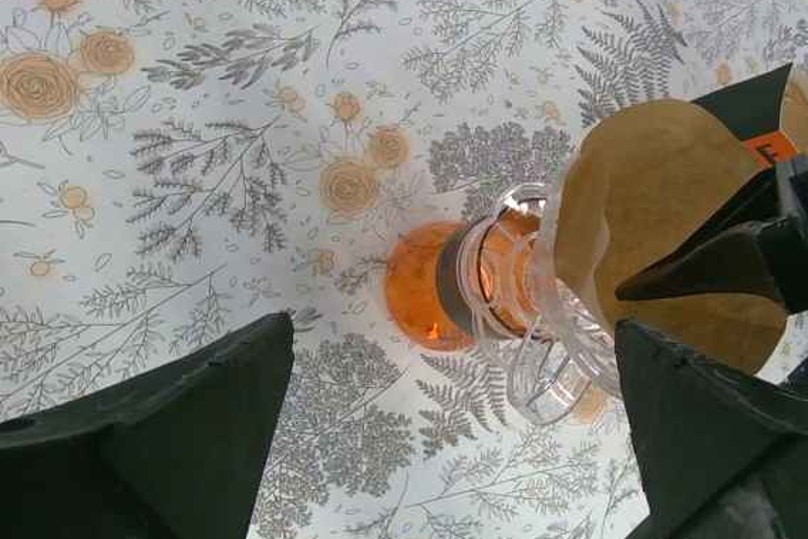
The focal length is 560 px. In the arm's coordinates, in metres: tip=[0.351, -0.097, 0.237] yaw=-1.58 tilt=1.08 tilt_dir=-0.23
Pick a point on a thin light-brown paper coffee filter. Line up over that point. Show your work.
Thin light-brown paper coffee filter: pixel (662, 164)
Where the gripper would land: (314, 342)
Offset right in the image: about 0.085 m
Offset up in the image: about 0.063 m
Image right, in the arm's axes = (cos(yaw), sin(yaw)) = (cos(-1.58), sin(-1.58)) = (-0.009, -1.000)
Image up, in the arm's axes = (-sin(yaw), cos(yaw)) = (1.000, -0.009)
Move = offset right * image right + offset up * image up = 0.085 * (-0.009, -1.000) + 0.063 * (1.000, -0.009) = (0.062, -0.086) m
New position = tip + move = (0.351, -0.097) + (0.062, -0.086) = (0.413, -0.183) m
Length of the move = sqrt(0.062^2 + (-0.086)^2) = 0.106 m
Lined up to begin with (within 0.02 m)? 0.106 >= 0.02, so no
